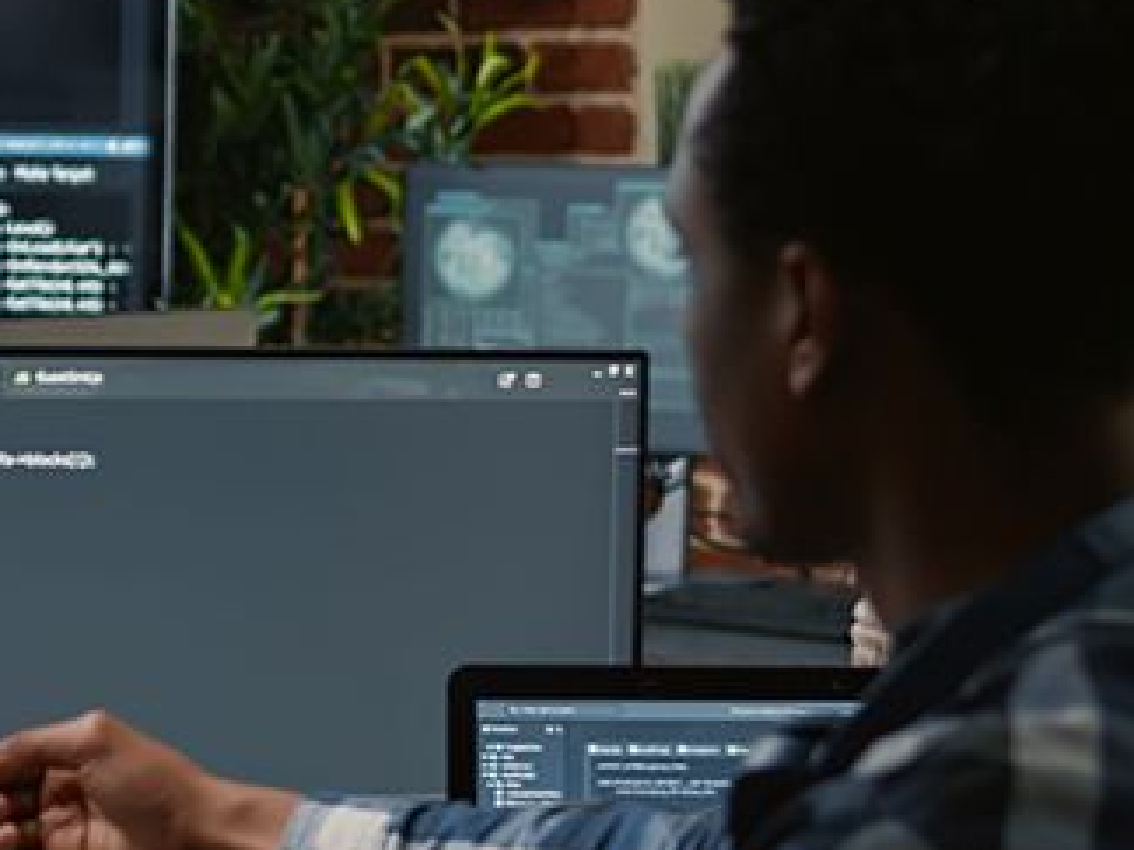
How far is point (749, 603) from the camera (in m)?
4.930
